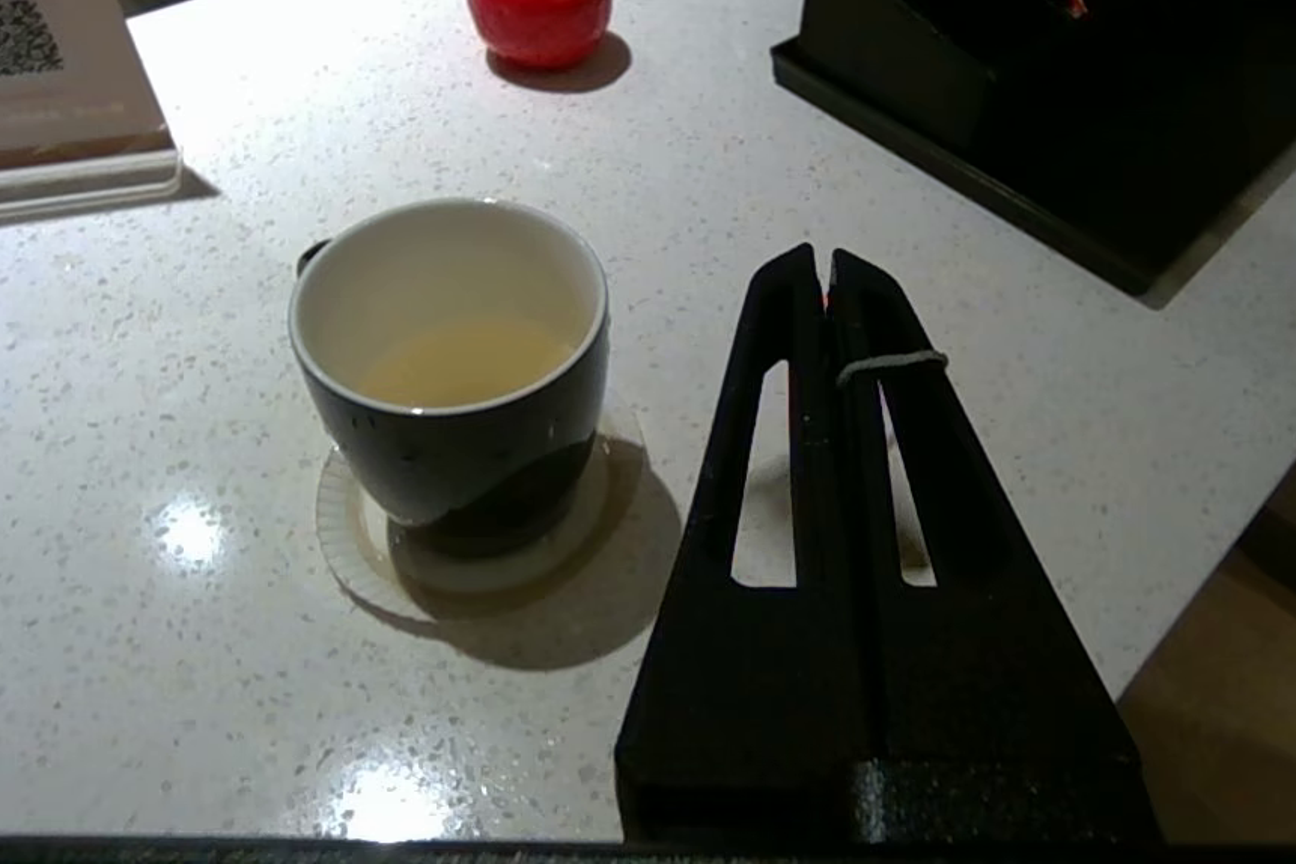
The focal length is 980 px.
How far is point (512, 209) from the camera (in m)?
0.315
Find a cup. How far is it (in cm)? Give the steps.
Pixel: (459, 264)
Endpoints: (448, 200), (448, 553)
Size in pixels = 553 - 200 = 353 px
Actual size ≈ 11.6 cm
Depth = focal length × actual size / size in pixels = 980 × 11.6 / 353 = 32.2 cm
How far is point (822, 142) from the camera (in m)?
0.518
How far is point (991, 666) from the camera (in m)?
0.074
